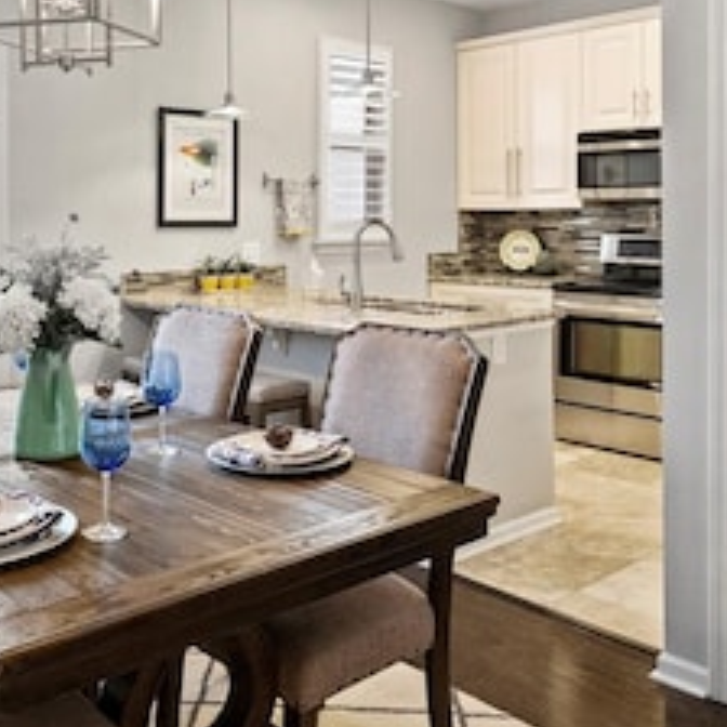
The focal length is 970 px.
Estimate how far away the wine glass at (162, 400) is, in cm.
221.3
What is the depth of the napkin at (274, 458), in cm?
219.5
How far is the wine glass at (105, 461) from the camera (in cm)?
184.2
